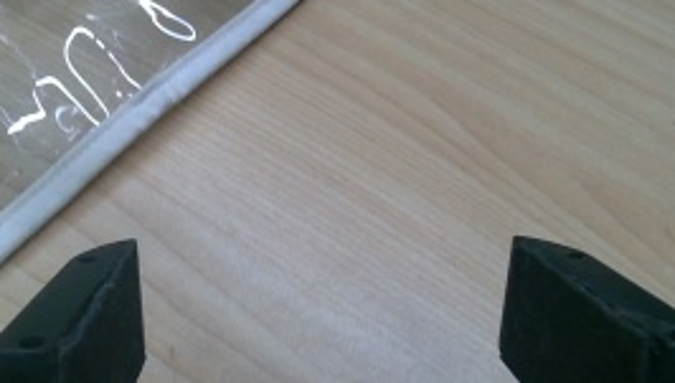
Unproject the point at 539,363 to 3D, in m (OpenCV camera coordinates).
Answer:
(0.032, 0.027, 0.089)

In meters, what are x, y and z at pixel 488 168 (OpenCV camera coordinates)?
(0.053, -0.008, 0.204)

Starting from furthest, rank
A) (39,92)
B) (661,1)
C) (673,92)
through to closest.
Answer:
(661,1) > (673,92) > (39,92)

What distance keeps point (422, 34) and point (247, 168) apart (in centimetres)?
10.1

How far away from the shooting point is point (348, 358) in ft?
0.506

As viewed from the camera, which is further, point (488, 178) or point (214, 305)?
point (488, 178)

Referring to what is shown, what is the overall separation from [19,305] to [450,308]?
4.93 inches

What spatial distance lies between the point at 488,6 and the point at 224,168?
0.478 ft

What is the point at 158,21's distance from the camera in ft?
0.683

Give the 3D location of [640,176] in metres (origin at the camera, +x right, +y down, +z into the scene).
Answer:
(0.111, -0.005, 0.217)

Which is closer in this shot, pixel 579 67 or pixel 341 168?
pixel 341 168

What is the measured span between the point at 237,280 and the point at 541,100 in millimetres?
143

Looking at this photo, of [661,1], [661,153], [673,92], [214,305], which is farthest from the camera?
[661,1]

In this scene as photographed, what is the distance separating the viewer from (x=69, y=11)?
204 mm

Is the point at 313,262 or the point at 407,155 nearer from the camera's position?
the point at 313,262

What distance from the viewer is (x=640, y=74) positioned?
9.85 inches

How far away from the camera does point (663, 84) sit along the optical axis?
0.819 ft

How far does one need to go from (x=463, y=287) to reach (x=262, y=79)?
102 millimetres

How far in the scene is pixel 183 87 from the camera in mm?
187

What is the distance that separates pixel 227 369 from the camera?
14.5cm

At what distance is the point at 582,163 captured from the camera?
215 mm

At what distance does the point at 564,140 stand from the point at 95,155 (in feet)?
0.554

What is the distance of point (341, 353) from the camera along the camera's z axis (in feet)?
0.507
